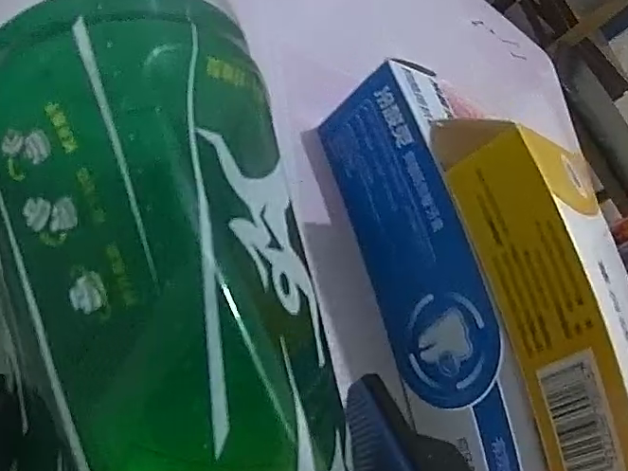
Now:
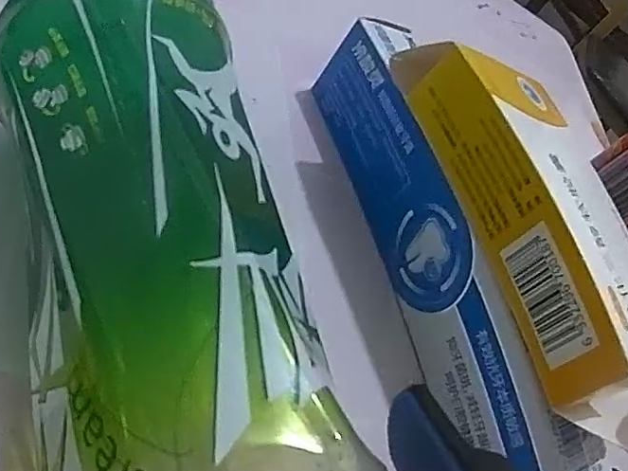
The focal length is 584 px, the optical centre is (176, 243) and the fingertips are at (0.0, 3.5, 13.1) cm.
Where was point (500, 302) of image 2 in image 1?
[526, 417]
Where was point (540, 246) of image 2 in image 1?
[582, 373]
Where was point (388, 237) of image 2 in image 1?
[399, 317]
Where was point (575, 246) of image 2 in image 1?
[618, 374]
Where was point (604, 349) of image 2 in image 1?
out of view
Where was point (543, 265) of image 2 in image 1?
[581, 393]
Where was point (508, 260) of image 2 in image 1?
[544, 379]
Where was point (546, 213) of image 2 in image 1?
[595, 338]
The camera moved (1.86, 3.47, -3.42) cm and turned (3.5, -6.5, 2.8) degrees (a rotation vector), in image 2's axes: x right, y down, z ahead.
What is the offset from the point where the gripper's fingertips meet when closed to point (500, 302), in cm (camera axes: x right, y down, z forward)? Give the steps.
Same point in image 1: (526, 417)
Lens distortion: too large to triangulate
Depth by eye ≈ 16.0 cm
Right of the camera ≈ 10.0 cm
Down from the camera ≈ 1.8 cm
Offset = (right, down, depth) - fingertips = (10.0, 1.8, 16.0) - (0.0, 3.5, 13.1) = (10.0, -1.7, 2.9) cm
Between the fingers? no
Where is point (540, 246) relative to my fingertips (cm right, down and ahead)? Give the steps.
Same point in image 1: (582, 373)
Lens distortion: too large to triangulate
Depth by eye ≈ 14.3 cm
Right of the camera ≈ 10.4 cm
Down from the camera ≈ 0.1 cm
Offset = (right, down, depth) - fingertips = (10.4, 0.1, 14.3) - (0.0, 3.5, 13.1) = (10.4, -3.4, 1.2) cm
Between the fingers? no
